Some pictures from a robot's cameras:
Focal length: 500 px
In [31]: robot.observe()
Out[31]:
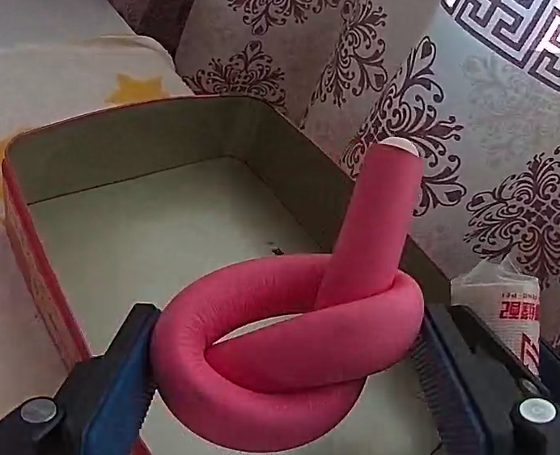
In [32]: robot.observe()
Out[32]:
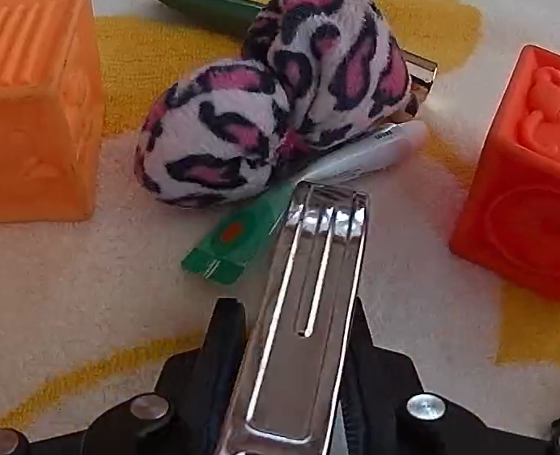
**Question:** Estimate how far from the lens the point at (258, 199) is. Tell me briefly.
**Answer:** Depth: 14.8 centimetres.

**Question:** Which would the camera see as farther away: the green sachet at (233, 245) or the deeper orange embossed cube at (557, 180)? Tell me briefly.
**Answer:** The green sachet, by depth.

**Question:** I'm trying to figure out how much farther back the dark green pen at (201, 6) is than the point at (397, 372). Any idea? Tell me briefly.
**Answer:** 9.6 centimetres more distance.

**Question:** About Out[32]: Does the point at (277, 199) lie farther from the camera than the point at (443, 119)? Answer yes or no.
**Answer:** no

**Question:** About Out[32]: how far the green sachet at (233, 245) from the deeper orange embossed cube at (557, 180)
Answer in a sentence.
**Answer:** The distance is about 9.0 centimetres.

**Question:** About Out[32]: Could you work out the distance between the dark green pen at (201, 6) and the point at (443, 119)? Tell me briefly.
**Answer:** Close to 10.9 centimetres.

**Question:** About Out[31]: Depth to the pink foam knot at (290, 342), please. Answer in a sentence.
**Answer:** The pink foam knot at (290, 342) sits about 10.1 centimetres away.

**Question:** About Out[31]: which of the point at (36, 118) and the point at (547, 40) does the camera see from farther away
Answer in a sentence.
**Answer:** The point at (36, 118), it's more distant.

